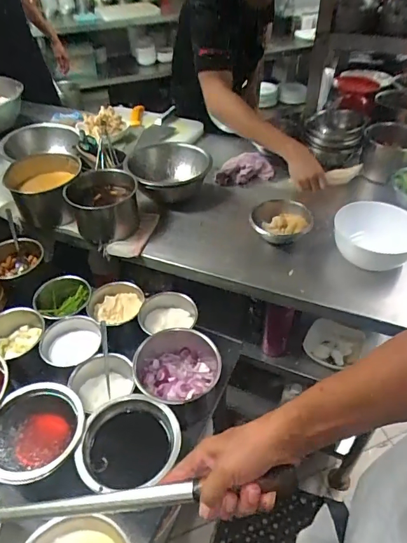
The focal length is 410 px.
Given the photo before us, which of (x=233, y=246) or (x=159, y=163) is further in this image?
(x=159, y=163)

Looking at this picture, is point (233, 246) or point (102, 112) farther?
point (102, 112)

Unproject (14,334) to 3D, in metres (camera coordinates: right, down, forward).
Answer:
(-0.400, 0.133, 0.870)

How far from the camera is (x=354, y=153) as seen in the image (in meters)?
1.185

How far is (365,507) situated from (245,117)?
896mm

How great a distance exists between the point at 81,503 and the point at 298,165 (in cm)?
86.0

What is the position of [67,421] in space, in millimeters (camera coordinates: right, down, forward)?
(-222, 246, 672)

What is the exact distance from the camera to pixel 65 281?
90.6 cm

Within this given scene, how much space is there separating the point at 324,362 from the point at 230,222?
0.455 meters

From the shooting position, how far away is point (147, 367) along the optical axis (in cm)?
80.1

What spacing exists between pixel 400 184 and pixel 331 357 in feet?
1.574

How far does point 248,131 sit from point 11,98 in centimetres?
94.3

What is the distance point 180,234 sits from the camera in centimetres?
104.0

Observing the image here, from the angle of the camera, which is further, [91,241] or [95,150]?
[95,150]

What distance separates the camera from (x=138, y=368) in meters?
0.794

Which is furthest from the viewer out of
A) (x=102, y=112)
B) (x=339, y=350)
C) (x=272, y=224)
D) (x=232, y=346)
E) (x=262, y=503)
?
(x=102, y=112)

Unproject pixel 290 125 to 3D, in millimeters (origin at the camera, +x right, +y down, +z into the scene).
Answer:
(265, -446, 1253)

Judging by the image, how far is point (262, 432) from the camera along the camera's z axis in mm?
427

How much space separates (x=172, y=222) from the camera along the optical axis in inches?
42.19

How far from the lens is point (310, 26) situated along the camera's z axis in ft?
7.632

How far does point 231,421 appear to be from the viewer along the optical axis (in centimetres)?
133.9

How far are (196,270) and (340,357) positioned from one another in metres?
0.481

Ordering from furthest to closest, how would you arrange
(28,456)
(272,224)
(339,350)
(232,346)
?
(339,350) > (272,224) > (232,346) > (28,456)
